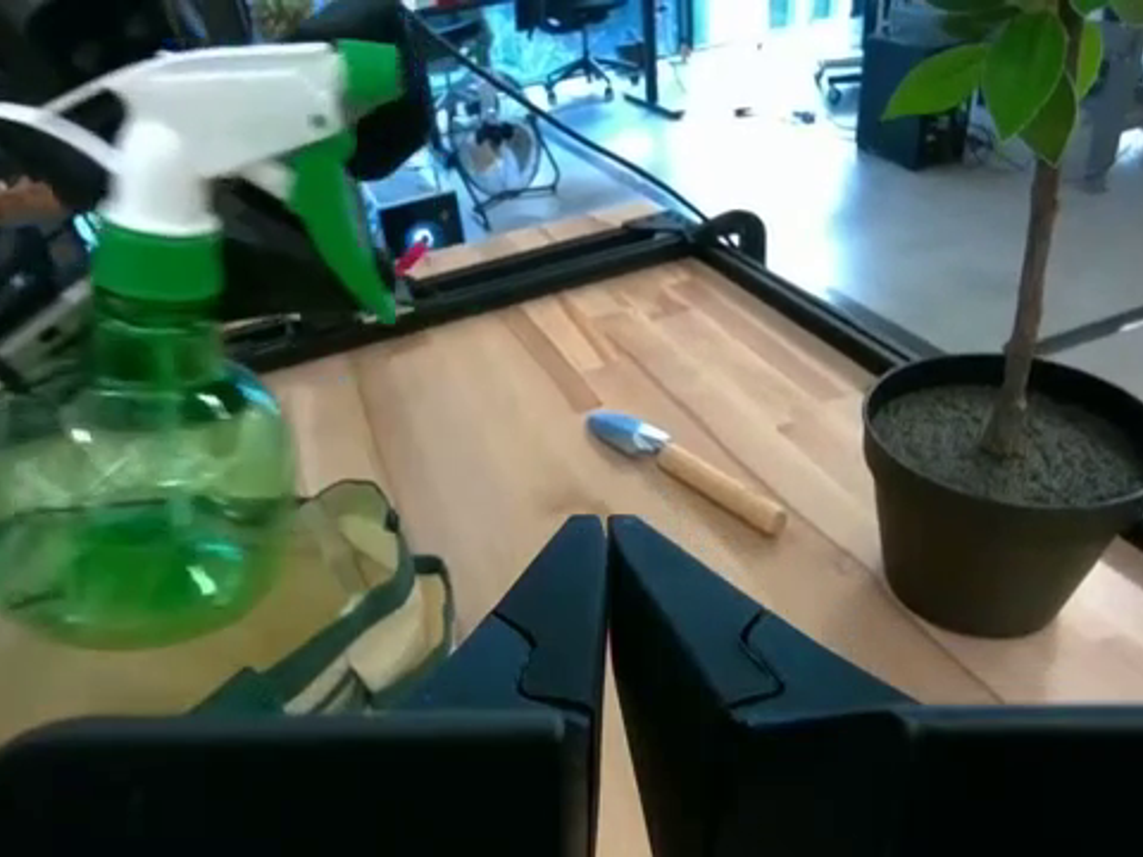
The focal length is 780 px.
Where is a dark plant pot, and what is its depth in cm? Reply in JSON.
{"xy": [989, 560], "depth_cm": 32.5}
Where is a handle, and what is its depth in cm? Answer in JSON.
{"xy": [756, 510], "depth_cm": 44.3}
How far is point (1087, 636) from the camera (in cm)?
35.8
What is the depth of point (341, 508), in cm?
28.0
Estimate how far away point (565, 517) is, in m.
0.48
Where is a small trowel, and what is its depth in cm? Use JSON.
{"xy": [634, 436], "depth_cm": 51.5}
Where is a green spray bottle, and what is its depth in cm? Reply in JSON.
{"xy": [136, 453], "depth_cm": 22.1}
